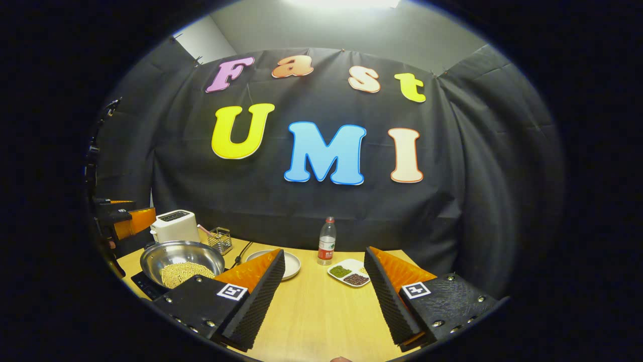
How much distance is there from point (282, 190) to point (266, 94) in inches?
22.17

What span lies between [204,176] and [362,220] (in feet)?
2.686

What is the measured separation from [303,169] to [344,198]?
226 mm

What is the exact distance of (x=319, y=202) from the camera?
2.274ft

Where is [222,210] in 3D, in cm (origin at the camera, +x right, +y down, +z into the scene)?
(-50.4, 14.9, 69.3)

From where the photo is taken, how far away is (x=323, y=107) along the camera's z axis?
68.4cm

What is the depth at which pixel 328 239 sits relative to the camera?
1.858 feet

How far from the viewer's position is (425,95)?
65.7 cm

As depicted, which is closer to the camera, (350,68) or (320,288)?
(320,288)

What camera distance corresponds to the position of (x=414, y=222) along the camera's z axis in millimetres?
666

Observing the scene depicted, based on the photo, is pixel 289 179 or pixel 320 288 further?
pixel 289 179

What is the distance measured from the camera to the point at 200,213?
678mm

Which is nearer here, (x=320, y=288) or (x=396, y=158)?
(x=320, y=288)

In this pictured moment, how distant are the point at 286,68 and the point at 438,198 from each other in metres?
1.136

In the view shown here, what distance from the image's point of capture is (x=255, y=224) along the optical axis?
701 mm

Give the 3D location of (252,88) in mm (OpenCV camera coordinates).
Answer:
(-377, -590, 668)

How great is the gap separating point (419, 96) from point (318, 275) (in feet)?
3.631

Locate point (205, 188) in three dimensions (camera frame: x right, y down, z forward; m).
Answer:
(-0.605, 0.021, 0.676)

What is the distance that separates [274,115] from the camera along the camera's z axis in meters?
0.685

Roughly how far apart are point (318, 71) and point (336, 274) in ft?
3.557

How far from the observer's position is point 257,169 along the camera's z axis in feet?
2.271
